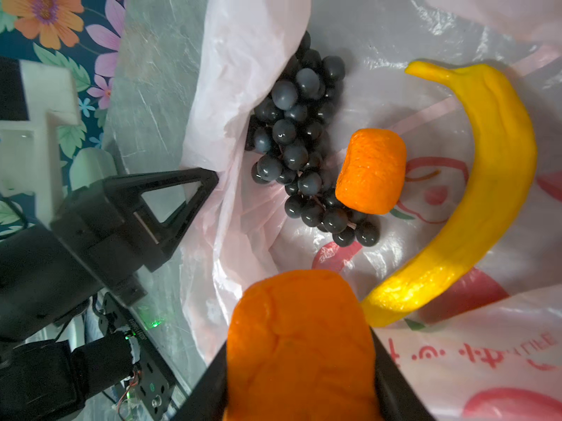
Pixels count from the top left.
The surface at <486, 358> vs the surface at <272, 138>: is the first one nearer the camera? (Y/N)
Y
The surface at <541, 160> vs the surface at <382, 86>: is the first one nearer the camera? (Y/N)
Y
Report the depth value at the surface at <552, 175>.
It's 127 mm away.
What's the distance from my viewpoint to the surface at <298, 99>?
Close to 167 mm.
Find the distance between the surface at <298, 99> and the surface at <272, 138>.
About 31 mm apart.
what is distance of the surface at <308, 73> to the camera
158 mm, roughly.
